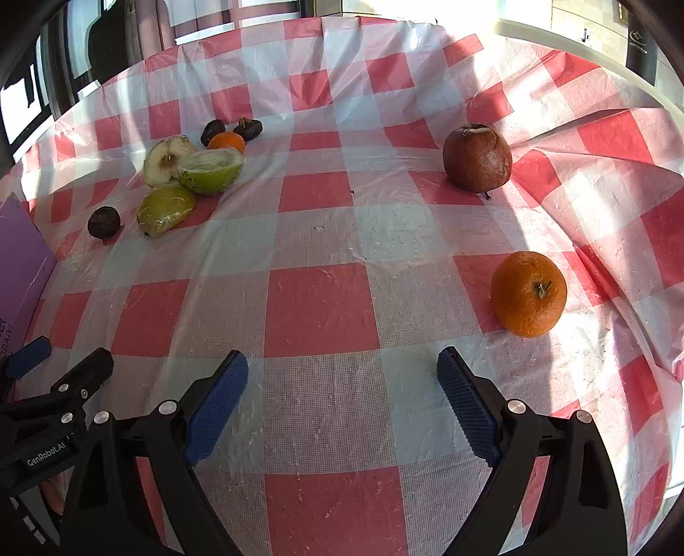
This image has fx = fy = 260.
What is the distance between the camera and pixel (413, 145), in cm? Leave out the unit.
25.6
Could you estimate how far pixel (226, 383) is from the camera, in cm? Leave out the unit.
9.2
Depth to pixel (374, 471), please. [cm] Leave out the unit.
9.4
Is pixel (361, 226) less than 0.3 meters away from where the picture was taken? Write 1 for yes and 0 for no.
1
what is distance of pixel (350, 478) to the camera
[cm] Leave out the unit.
9.2
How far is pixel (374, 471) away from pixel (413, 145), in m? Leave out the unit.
0.292
